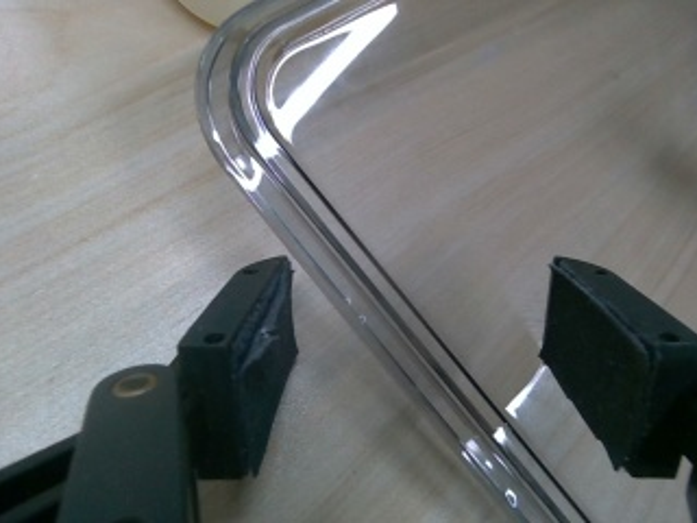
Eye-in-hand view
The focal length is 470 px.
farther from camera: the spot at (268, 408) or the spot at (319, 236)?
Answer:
The spot at (319, 236) is more distant.
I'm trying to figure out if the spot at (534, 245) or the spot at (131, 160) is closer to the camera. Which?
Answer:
It's the spot at (131, 160).
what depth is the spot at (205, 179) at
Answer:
123 mm, roughly.
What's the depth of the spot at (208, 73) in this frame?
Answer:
About 137 mm.
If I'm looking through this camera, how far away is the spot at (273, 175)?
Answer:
The spot at (273, 175) sits about 129 mm away.
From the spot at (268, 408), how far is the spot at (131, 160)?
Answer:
I get 77 mm.
